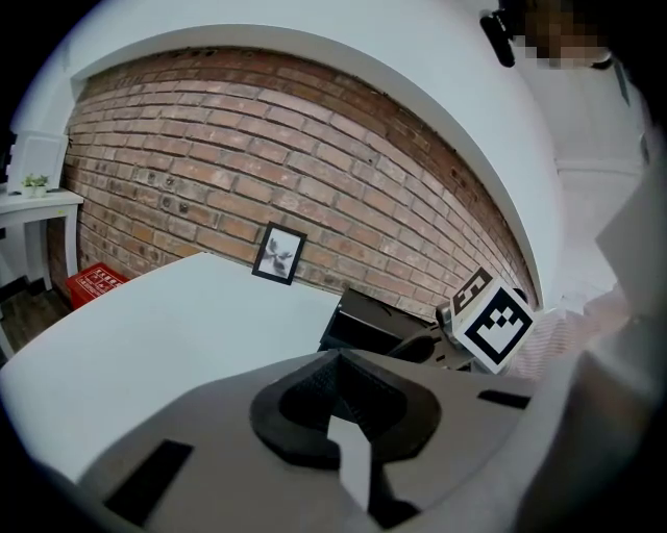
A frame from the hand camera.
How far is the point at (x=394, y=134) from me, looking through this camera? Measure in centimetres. ~41.3 cm
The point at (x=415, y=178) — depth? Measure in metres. ~0.470 m
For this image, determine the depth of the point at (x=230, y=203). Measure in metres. ~0.374 m
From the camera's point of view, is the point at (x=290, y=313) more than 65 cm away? no
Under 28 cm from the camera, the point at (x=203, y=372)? yes
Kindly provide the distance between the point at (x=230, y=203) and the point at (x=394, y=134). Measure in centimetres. ~55.7 cm
